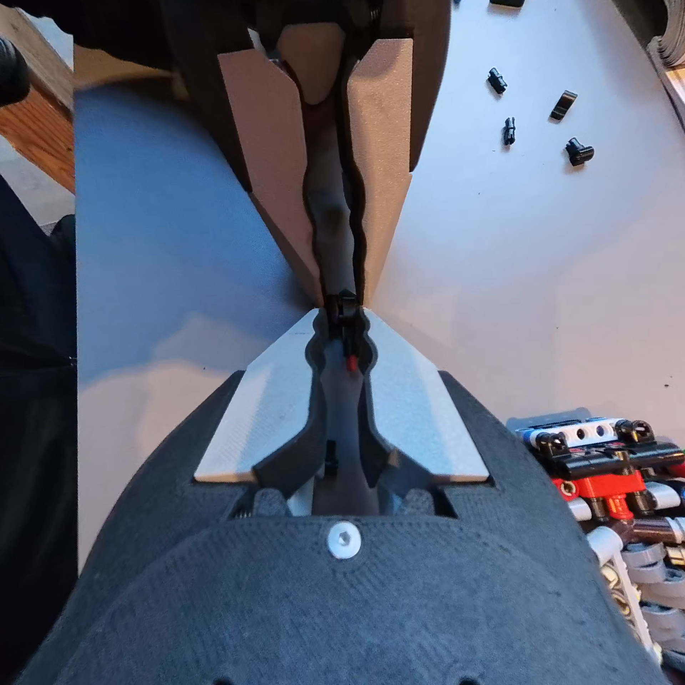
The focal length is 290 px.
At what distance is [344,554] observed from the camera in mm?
52

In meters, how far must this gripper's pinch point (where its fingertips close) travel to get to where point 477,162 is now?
0.128

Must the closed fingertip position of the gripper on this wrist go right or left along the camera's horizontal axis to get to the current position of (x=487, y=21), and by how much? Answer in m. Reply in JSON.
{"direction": "right", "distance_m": 0.102}

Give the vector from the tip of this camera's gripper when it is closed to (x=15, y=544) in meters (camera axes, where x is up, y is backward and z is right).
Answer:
(-0.123, -0.003, -0.176)

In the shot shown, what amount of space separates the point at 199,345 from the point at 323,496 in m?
0.101

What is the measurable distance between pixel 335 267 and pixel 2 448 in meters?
0.200

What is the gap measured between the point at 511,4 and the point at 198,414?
1.066 ft

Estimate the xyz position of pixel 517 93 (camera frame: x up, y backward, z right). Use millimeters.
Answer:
(160, -185, 112)

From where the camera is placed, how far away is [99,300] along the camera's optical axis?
16.7 cm

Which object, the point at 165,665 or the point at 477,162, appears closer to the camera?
the point at 165,665

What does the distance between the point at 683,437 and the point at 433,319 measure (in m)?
0.123

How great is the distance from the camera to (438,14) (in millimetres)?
97

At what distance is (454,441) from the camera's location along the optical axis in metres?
0.072

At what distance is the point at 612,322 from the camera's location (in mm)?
147

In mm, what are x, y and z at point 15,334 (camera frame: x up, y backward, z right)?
(5, -167, -190)

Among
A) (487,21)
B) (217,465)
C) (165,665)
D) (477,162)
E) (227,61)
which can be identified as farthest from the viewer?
(487,21)

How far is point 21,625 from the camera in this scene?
0.179 m

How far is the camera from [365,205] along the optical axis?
0.396 feet

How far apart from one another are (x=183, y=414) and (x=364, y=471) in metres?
0.096

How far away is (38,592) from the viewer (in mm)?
178

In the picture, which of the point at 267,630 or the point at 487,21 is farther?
the point at 487,21

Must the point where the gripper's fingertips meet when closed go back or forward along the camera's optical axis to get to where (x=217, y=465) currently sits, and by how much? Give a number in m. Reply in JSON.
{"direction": "back", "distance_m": 0.087}

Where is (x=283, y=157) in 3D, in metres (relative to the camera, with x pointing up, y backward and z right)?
(0.070, -0.109, -0.022)

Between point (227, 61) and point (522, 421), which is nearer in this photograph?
point (227, 61)

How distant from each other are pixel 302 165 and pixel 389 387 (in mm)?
91

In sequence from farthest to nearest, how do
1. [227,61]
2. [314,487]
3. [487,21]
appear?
[487,21], [314,487], [227,61]

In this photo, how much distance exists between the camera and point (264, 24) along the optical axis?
0.092m
